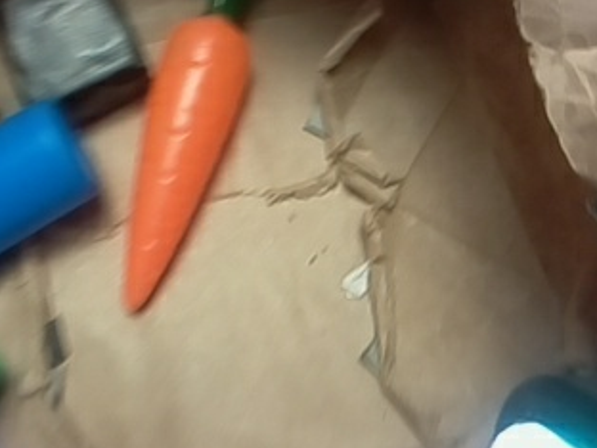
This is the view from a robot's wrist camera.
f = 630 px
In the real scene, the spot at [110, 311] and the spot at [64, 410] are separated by 3 cm, point to point.
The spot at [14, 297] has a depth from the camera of 18 cm.
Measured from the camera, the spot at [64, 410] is 17 cm away.
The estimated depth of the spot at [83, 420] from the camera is 17 cm.
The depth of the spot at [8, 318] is 18 cm.
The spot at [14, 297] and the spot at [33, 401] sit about 3 cm from each other.
